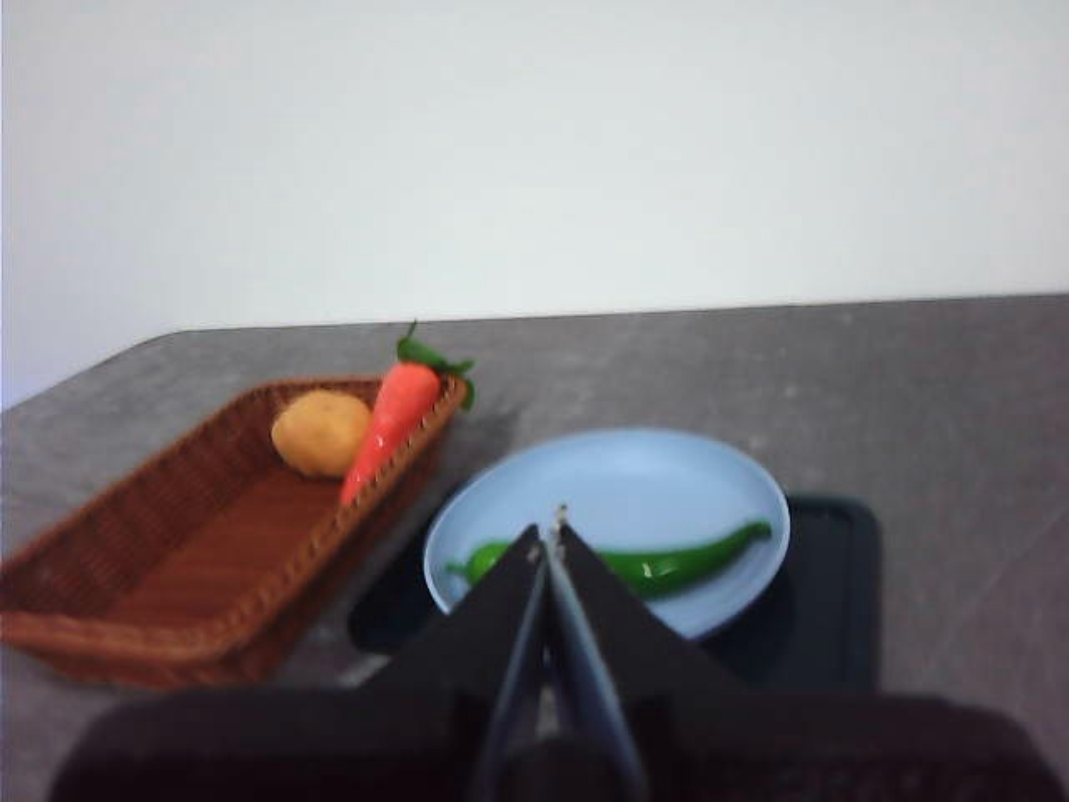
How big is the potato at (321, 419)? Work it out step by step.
Real size: about 6.0 cm
Edges: (300, 471), (334, 391)
Apparent size = sqrt((334 - 300)^2 + (471 - 391)^2) = 87 px
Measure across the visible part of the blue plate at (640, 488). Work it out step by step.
Real size: about 19.2 cm
Edges: (443, 508), (786, 545)
Apparent size = sqrt((786 - 443)^2 + (545 - 508)^2) = 345 px
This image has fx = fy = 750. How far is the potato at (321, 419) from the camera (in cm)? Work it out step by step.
Depth = focal length * real size / apparent size = 750 * 6.0 / 87 = 51.7 cm
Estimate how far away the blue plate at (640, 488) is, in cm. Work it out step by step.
Depth = focal length * real size / apparent size = 750 * 19.2 / 345 = 41.7 cm
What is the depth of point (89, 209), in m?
0.926
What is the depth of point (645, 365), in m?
0.655
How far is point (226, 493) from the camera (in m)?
0.529
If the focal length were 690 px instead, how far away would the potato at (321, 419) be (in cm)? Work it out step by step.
Depth = focal length * real size / apparent size = 690 * 6.0 / 87 = 47.6 cm
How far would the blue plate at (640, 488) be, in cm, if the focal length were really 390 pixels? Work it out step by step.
Depth = focal length * real size / apparent size = 390 * 19.2 / 345 = 21.7 cm
